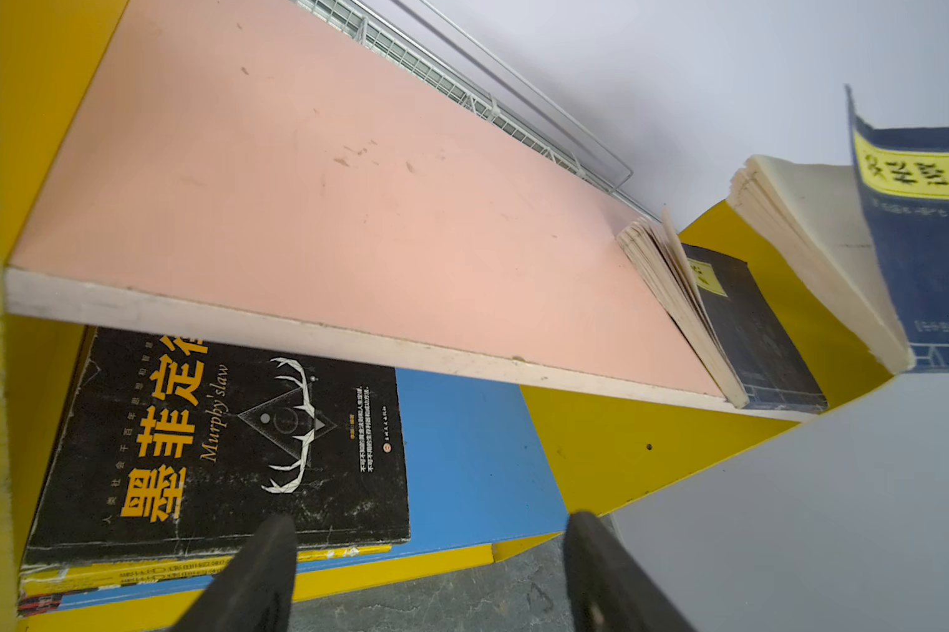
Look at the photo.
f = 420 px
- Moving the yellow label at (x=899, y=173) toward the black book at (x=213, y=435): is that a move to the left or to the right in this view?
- Left
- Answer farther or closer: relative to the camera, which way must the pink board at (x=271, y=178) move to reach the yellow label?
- Farther
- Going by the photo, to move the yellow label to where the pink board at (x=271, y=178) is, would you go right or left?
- Left
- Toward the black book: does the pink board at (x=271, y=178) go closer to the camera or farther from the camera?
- Farther
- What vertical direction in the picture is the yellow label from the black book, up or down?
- Up
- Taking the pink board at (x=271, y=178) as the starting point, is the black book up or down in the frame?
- Down
